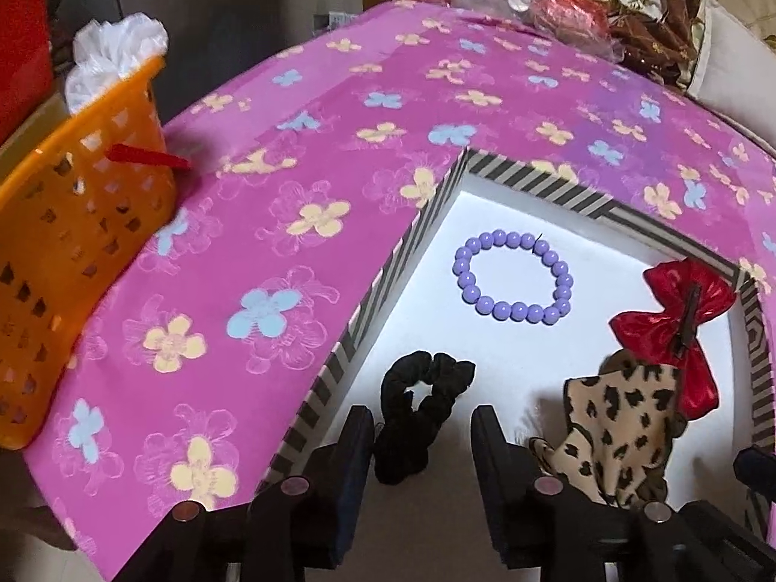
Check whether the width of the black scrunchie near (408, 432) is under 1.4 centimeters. nope
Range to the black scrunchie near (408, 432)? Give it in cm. 14.8 centimeters
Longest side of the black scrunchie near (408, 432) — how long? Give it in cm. 6.2 centimeters
